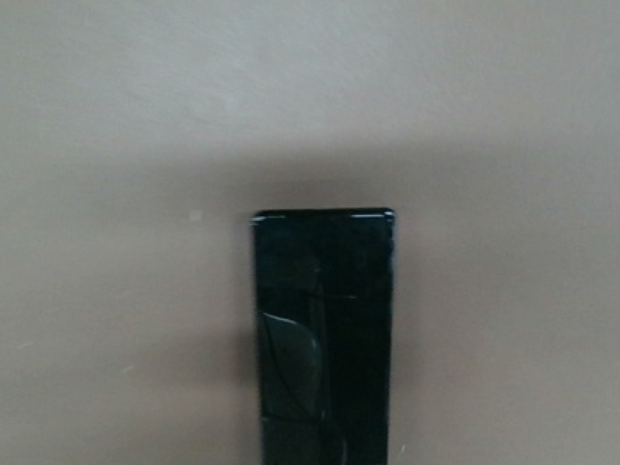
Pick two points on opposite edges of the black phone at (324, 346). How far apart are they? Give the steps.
True size ≈ 6.9 cm
Endpoints: (257, 348), (388, 345)
Size in the image = √((388 - 257)² + (348 - 345)²) = 131 px
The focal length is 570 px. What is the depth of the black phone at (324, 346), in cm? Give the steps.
Distance from the camera = focal length · true size / size in the image = 570 · 6.9 / 131 = 30.0 cm
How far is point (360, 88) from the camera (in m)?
0.264
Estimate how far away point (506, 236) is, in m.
0.289
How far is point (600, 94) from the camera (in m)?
0.269
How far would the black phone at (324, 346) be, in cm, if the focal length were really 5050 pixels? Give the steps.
Distance from the camera = focal length · true size / size in the image = 5050 · 6.9 / 131 = 266.0 cm
